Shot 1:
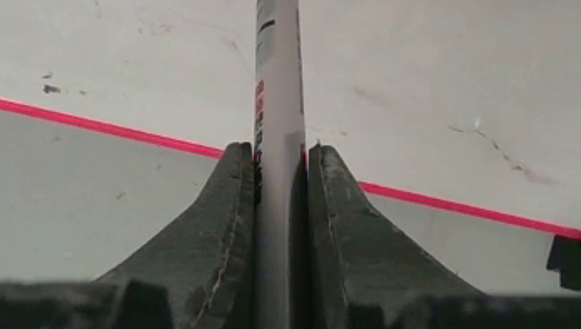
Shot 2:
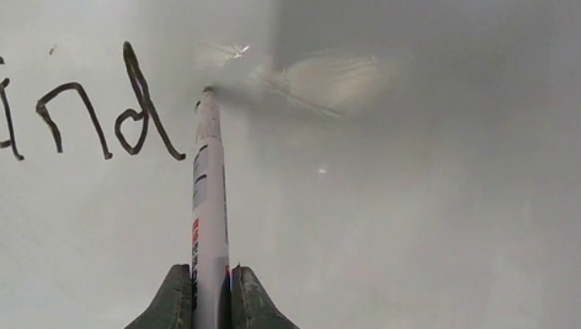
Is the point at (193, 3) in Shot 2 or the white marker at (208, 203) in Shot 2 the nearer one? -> white marker at (208, 203) in Shot 2
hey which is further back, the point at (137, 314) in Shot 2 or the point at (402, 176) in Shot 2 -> point at (137, 314) in Shot 2
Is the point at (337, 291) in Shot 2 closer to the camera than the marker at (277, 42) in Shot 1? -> Nope.
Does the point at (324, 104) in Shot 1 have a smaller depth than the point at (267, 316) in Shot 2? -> Nope.
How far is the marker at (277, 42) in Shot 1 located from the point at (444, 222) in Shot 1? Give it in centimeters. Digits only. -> 20.4
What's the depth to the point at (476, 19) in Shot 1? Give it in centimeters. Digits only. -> 21.8
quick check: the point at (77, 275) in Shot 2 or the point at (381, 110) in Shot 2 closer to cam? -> point at (381, 110) in Shot 2
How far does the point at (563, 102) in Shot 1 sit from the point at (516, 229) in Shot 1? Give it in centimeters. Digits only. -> 10.8
